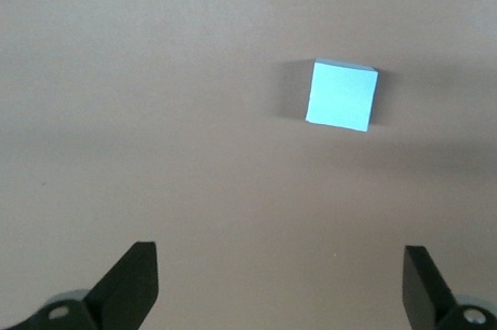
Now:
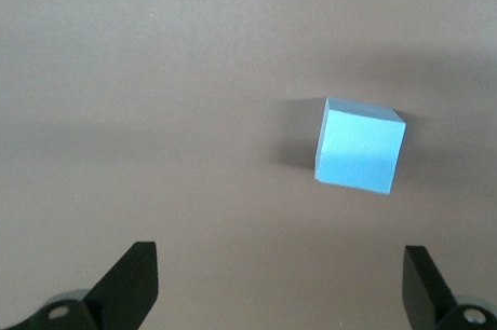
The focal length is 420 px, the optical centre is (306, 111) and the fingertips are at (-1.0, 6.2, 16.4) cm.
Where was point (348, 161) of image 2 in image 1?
[332, 104]
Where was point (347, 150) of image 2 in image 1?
[331, 95]
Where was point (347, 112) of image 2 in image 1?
[330, 65]
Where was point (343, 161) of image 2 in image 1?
[328, 104]
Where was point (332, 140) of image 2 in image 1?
[318, 88]
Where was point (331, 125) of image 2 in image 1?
[317, 76]
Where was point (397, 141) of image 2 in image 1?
[371, 86]
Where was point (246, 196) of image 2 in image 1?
[250, 140]
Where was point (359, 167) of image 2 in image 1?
[341, 109]
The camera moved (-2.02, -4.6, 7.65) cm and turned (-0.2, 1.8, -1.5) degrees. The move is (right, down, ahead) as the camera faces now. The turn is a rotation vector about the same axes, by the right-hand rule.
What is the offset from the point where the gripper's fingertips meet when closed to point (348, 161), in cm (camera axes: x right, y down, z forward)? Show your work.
Match in image 1: (332, 104)
Lens distortion: small
Corrected for the turn = (332, 104) rotated by (0.2, -1.8, 1.5) degrees = (319, 103)
Shift in y = 103 - 161 = -58 px
Pixels from centre = 103 - 111 = -8 px
Depth = (focal length × move down - pixels from centre × move ahead) / shift = (420 × (-4.6) - (-8) × 7.65) / (-58) = (-1932 - (-61.2)) / (-58) = -1870.8 / (-58) = 32.3 cm
Right of the camera = (x - centre x) × depth / focal length = (348 - 306) × 32.3 / 420 = 3.2 cm
Down from the camera = (y - centre y) × depth / focal length = (161 - 111) × 32.3 / 420 = 3.8 cm
From the fingertips = (right, down, depth) - fingertips = (3.2, 3.8, 32.3) - (-1.0, 6.2, 16.4) = (4.2, -2.4, 15.9) cm
Is that point where the fingertips would close? no
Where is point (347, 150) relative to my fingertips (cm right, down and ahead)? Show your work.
Match in image 1: (331, 95)
Lens distortion: small
Corrected for the turn = (331, 95) rotated by (0.2, -1.8, 1.5) degrees = (318, 94)
Shift in y = 94 - 150 = -56 px
Pixels from centre = 94 - 111 = -17 px
Depth = (focal length × move down - pixels from centre × move ahead) / shift = (420 × (-4.6) - (-17) × 7.65) / (-56) = (-1932 - (-130.05)) / (-56) = -1801.95 / (-56) = 32.2 cm
Right of the camera = (x - centre x) × depth / focal length = (347 - 306) × 32.2 / 420 = 3.1 cm
Down from the camera = (y - centre y) × depth / focal length = (150 - 111) × 32.2 / 420 = 3.0 cm
From the fingertips = (right, down, depth) - fingertips = (3.1, 3.0, 32.2) - (-1.0, 6.2, 16.4) = (4.1, -3.2, 15.8) cm
Is that point where the fingertips would close? no
